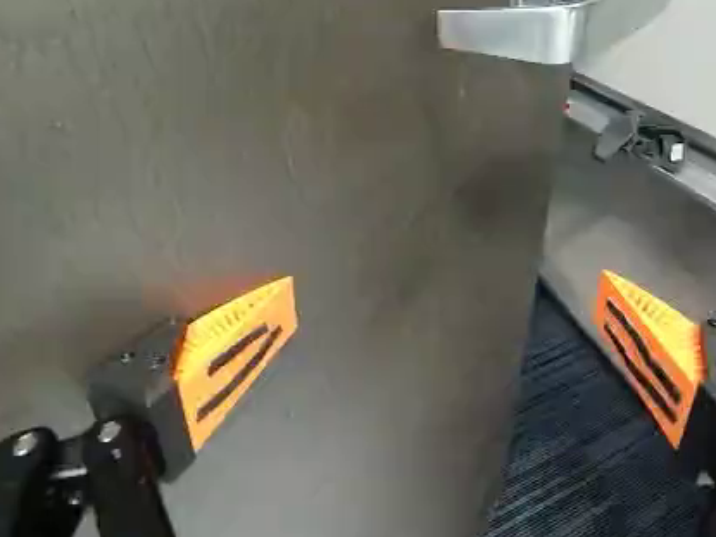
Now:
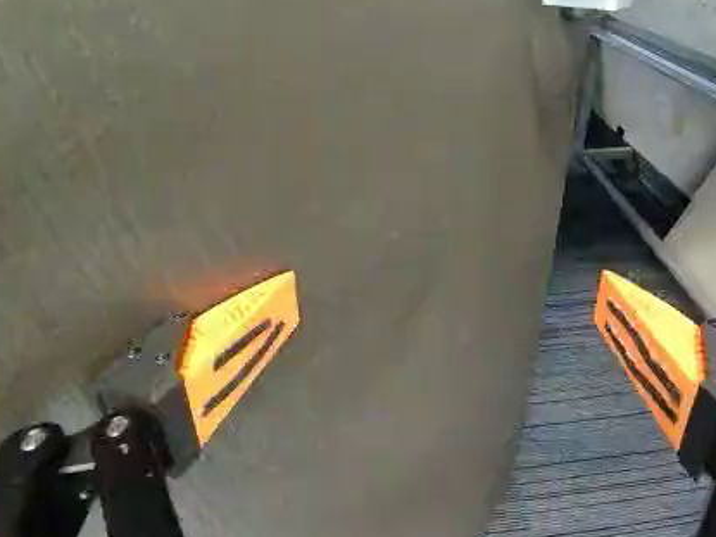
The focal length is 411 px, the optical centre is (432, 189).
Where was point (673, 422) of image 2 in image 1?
on the gripper
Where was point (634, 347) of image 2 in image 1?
on the gripper
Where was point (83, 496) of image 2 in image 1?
on the gripper
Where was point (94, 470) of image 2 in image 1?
on the gripper
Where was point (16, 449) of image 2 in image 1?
on the gripper
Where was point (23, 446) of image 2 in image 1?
on the gripper
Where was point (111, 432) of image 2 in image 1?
on the gripper
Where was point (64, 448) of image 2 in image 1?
on the gripper
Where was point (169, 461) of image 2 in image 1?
on the gripper
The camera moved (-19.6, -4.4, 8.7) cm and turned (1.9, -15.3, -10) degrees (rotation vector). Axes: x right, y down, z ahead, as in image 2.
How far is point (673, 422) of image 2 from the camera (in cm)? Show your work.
Match in image 1: it moves with the camera, so can't triangulate
Depth ≈ 12.4 cm
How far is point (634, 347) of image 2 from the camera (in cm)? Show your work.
Match in image 1: it moves with the camera, so can't triangulate
Depth ≈ 15.0 cm
